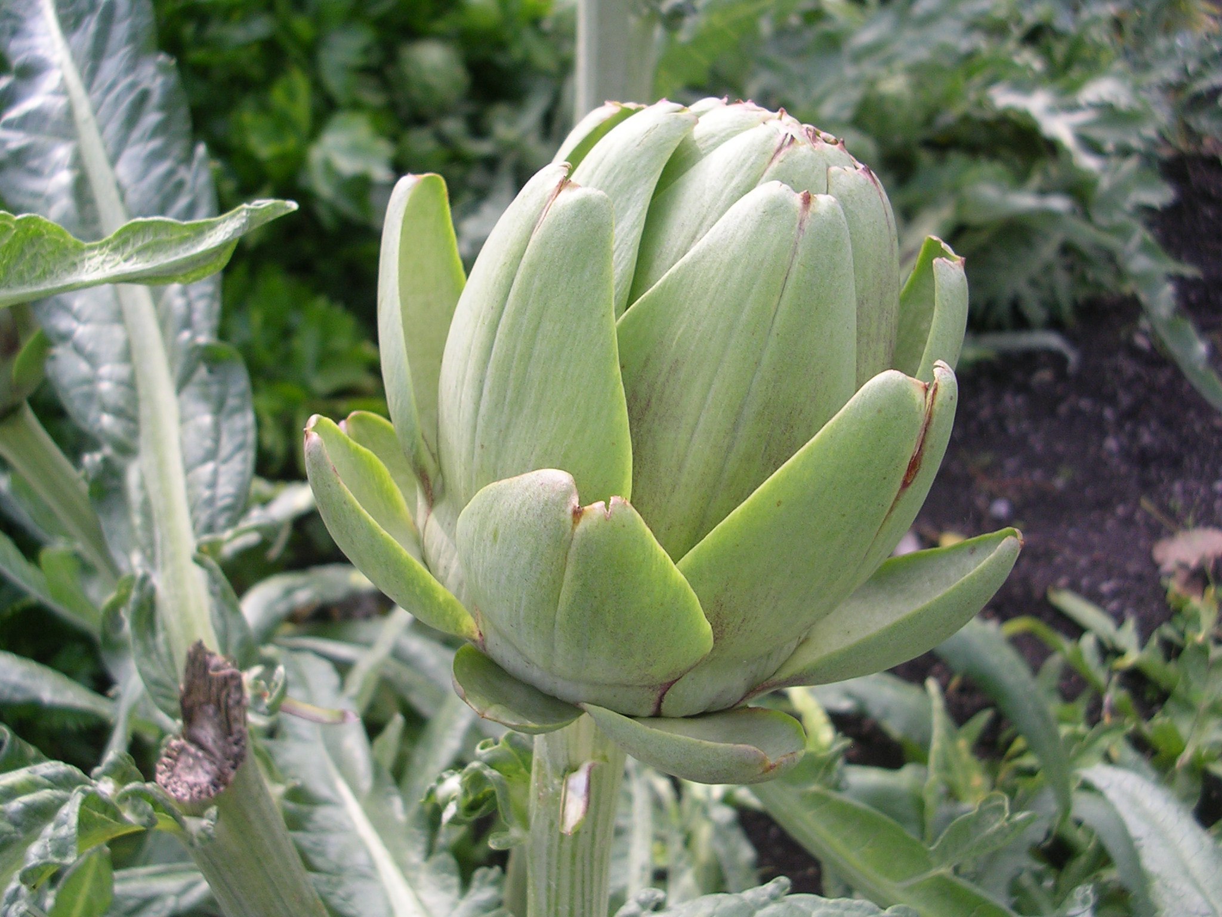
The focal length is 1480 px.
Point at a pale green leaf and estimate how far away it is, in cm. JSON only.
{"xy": [736, 361], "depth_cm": 23.7}
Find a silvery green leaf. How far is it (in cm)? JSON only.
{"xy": [903, 609], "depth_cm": 25.5}
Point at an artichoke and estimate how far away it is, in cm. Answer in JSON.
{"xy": [663, 437], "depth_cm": 24.2}
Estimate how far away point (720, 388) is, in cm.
23.8
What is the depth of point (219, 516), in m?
0.368
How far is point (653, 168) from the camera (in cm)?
24.9
